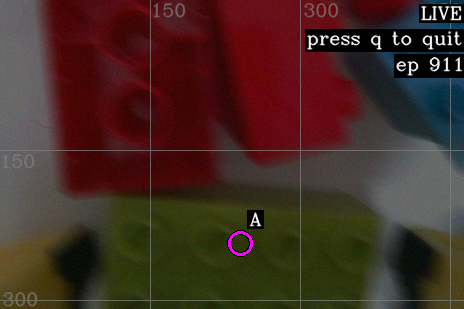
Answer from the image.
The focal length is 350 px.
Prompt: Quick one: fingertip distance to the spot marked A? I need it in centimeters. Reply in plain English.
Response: Around 1.7 cm, I'd say.

